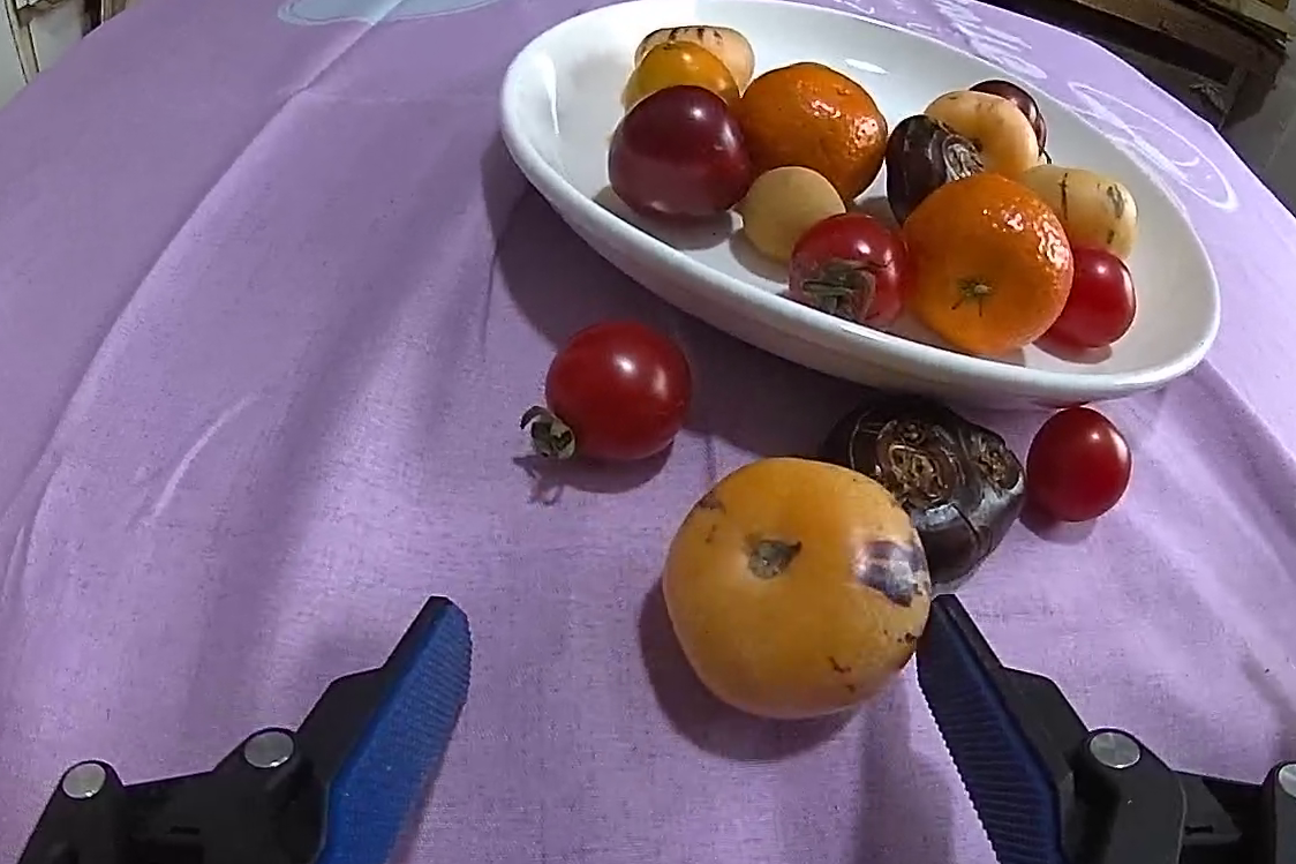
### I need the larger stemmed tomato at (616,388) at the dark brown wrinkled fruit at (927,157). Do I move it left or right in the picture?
right

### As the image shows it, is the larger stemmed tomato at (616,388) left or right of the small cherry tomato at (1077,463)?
left

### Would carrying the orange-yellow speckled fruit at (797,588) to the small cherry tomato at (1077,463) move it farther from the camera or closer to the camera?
farther

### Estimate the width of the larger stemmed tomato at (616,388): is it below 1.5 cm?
No

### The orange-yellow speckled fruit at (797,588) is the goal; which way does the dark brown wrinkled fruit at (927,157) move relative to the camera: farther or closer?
closer

